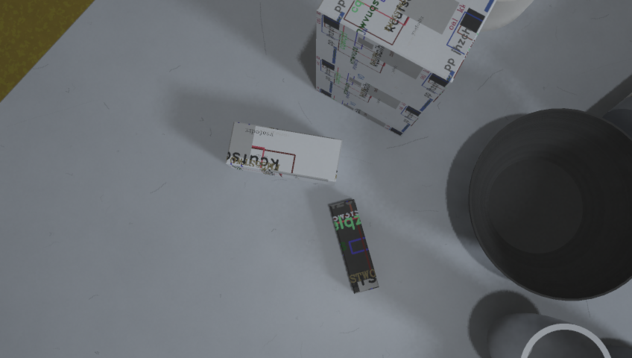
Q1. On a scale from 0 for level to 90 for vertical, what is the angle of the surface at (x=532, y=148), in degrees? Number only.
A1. 48

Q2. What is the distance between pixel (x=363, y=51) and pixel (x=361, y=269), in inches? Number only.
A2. 6.1

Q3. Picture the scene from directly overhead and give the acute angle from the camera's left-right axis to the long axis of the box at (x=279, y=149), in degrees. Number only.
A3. 10

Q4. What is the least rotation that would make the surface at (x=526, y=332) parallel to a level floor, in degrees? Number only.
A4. 89

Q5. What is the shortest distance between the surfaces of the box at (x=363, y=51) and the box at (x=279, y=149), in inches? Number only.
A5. 1.1

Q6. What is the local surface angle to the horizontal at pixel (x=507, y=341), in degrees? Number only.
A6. 88

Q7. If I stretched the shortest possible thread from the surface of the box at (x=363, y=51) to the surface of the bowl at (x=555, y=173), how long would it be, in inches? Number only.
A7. 1.9

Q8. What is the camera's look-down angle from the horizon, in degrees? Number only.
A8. 84

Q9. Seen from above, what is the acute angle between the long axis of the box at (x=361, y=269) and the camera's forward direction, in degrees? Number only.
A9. 16

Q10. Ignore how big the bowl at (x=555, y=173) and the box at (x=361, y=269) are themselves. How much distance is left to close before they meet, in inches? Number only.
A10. 2.8

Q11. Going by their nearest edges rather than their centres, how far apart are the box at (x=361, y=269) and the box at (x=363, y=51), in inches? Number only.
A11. 2.3

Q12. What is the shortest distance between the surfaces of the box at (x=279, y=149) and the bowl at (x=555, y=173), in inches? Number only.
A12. 3.4

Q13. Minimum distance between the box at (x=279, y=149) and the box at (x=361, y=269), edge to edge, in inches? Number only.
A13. 0.5

